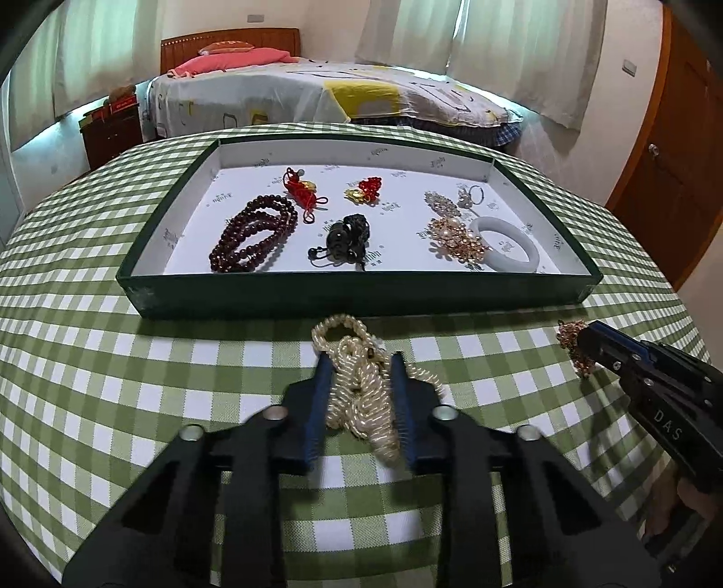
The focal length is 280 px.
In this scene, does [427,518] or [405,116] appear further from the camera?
[405,116]

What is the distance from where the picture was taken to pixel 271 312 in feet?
0.452

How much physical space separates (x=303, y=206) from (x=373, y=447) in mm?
182

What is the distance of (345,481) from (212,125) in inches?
40.94

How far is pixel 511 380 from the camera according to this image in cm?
13.6

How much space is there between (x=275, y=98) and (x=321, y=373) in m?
0.646

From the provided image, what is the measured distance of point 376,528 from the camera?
0.082 meters

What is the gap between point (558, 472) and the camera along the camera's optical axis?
0.152ft

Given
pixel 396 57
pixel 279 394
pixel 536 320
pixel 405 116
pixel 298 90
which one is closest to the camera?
pixel 279 394

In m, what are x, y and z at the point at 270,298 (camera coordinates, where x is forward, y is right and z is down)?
(0.128, -0.044, 0.003)

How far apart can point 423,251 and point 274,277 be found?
118 mm

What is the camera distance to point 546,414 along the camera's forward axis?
122 millimetres

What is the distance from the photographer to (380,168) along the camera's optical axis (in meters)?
0.289

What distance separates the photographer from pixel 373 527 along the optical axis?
0.082 m

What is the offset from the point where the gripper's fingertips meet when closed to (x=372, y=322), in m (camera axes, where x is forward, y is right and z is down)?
(0.021, 0.006, -0.018)

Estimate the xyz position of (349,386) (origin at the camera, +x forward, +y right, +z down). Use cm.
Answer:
(12.0, -0.6, 4.2)

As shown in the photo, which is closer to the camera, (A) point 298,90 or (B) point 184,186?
(B) point 184,186

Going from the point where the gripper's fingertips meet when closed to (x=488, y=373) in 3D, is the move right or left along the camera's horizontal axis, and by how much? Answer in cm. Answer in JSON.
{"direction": "right", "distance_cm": 7.0}

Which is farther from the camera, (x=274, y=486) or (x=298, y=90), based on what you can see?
(x=298, y=90)

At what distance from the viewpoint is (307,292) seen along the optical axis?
0.422 feet

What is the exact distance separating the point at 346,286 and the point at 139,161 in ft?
1.321

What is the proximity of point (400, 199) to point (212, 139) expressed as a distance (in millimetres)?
303

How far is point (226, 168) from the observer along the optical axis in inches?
10.08

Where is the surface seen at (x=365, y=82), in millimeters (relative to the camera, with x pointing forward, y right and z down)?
(488, 8, -461)

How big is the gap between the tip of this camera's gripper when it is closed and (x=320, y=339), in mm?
24

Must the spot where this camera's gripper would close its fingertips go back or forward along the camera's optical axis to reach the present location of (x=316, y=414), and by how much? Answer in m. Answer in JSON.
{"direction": "back", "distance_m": 0.049}

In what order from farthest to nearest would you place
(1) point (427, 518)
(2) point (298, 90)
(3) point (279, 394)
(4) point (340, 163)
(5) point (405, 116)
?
(5) point (405, 116) → (2) point (298, 90) → (4) point (340, 163) → (3) point (279, 394) → (1) point (427, 518)
